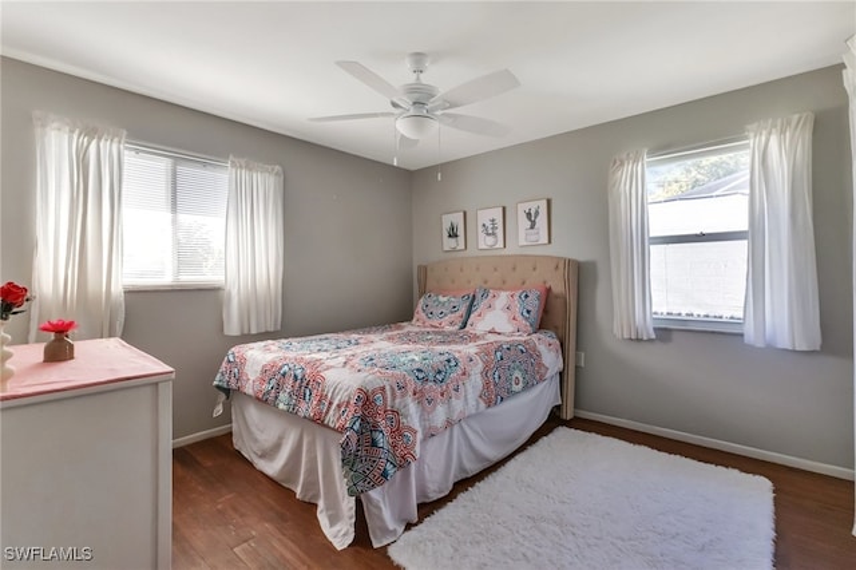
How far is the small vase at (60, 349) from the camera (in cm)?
143.2
